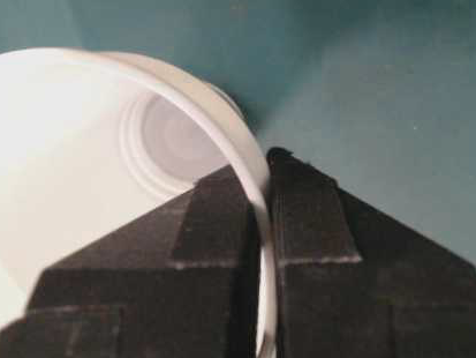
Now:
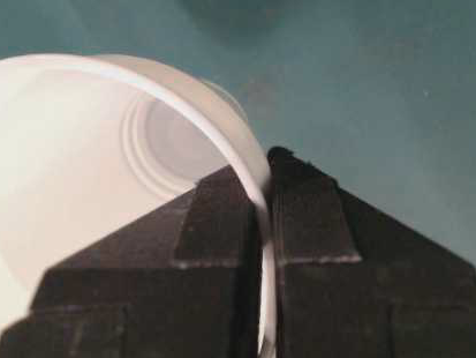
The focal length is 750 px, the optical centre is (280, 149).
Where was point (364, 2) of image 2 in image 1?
[360, 13]
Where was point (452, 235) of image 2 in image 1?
hidden
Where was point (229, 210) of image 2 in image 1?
on the gripper
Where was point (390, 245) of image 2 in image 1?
on the gripper
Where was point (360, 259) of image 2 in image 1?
on the gripper
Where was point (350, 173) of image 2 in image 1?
hidden
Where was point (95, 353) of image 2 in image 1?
on the gripper
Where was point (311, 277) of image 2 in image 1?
on the gripper
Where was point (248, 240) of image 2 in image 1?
on the gripper
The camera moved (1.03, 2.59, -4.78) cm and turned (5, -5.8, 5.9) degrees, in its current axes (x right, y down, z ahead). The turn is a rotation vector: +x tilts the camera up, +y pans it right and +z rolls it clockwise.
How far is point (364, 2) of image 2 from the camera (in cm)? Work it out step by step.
Same point in image 1: (360, 13)
Lens distortion: small
With the camera's turn undone = (360, 13) rotated by (-5, 5.8, -5.9) degrees = (425, 67)
Disparity in y = 67 - 2 = 65 px
Pixels from centre = 67 - 149 = -82 px
Depth = (focal length * move down - pixels from centre * move ahead) / disparity = (750 * 2.59 - (-82) * (-4.78)) / 65 = (1942.5 - 391.96) / 65 = 1550.54 / 65 = 23.9 cm
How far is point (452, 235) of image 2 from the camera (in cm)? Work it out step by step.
Same point in image 1: hidden, so can't triangulate
Depth ≈ 25.9 cm
